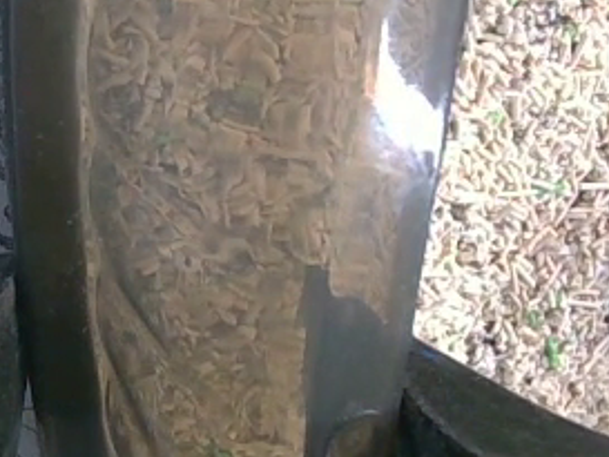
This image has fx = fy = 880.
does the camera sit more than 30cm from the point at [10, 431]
No.
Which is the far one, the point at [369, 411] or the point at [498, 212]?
point at [498, 212]
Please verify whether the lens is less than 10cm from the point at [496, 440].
Yes.
